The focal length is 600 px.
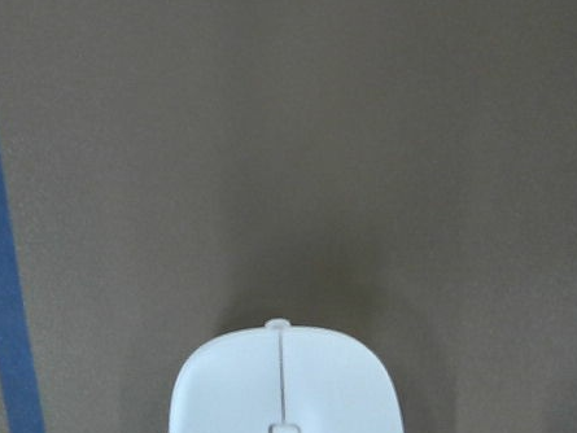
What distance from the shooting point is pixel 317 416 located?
0.449 ft

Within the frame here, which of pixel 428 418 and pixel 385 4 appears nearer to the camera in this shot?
pixel 385 4

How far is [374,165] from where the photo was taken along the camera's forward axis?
143mm

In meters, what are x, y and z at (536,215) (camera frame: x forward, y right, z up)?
(0.147, 0.059, 0.000)

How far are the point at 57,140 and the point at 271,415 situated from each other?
3.20 inches

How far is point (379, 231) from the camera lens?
14.8 centimetres

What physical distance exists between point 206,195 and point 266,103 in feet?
0.086

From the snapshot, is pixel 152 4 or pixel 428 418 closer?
pixel 152 4

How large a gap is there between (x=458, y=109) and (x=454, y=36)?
16 millimetres

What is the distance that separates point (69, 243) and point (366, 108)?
79mm

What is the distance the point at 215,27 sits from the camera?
0.134 metres

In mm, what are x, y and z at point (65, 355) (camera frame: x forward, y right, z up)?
(156, -59, -37)

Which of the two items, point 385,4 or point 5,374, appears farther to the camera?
point 5,374

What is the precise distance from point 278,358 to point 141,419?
0.166 ft

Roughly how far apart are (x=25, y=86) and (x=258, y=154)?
5.6cm

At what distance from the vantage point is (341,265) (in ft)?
0.491

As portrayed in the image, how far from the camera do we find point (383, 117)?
140 millimetres

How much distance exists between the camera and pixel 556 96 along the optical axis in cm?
13.9

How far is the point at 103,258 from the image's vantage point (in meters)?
0.149

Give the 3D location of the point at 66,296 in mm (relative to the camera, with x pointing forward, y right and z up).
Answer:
(152, -57, -20)

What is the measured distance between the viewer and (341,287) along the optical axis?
0.497 ft
